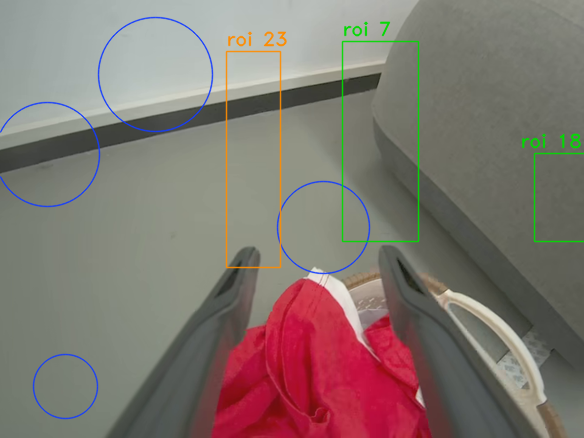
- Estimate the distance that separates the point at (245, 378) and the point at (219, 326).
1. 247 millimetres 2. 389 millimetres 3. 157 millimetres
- 3.
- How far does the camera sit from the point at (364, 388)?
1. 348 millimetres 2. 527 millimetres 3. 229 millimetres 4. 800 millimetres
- 3.
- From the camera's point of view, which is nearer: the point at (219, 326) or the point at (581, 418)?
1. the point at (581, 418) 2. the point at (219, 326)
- 2.
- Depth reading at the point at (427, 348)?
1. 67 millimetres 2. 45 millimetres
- 1.
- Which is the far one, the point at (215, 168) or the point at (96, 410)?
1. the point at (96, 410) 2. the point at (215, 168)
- 2.
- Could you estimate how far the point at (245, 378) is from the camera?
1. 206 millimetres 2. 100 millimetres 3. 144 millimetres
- 1.
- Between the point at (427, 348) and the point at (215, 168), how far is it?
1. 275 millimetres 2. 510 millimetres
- 2.
